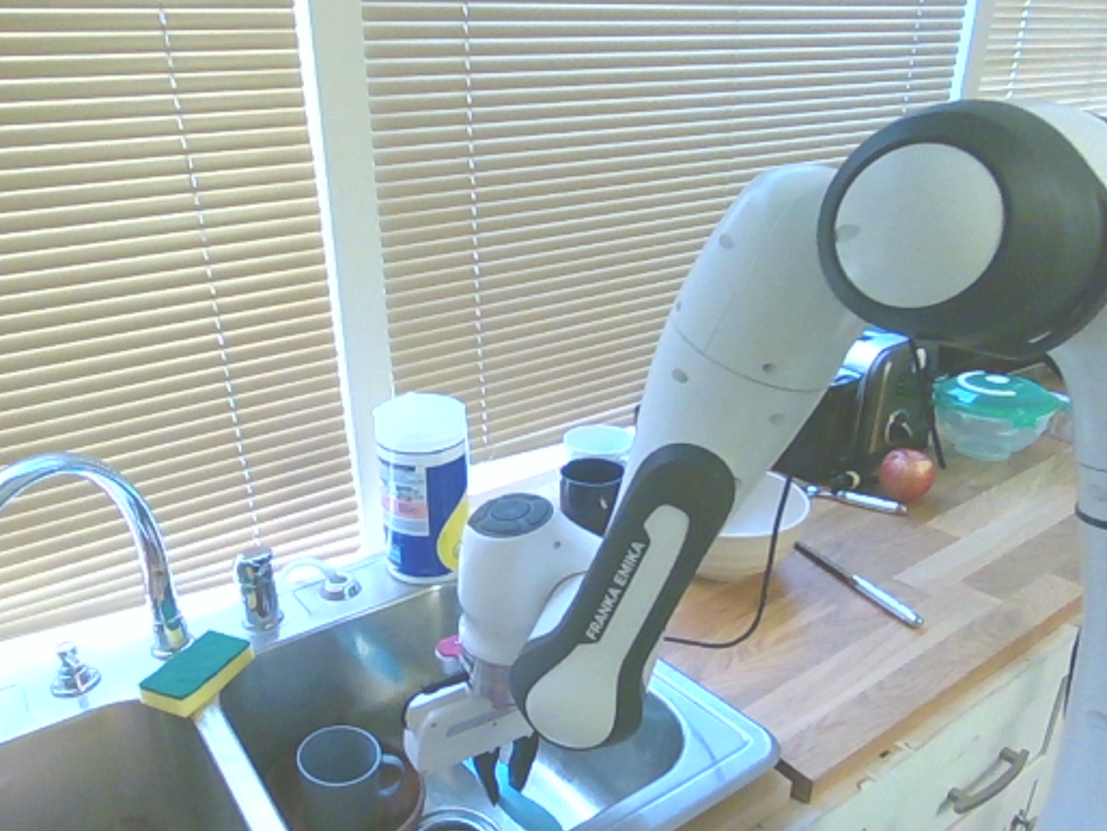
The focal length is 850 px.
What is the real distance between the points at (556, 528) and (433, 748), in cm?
23.7
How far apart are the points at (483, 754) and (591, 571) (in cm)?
33.1
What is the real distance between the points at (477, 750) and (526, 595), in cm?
19.1
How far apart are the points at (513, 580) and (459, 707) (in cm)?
14.6
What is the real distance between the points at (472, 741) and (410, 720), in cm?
6.9
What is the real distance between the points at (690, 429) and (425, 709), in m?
0.367
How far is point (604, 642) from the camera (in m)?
0.556
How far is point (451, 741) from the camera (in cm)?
75.5
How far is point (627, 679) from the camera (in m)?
0.566
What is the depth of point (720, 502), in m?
0.508
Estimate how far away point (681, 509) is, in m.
0.505
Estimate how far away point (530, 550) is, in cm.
65.8
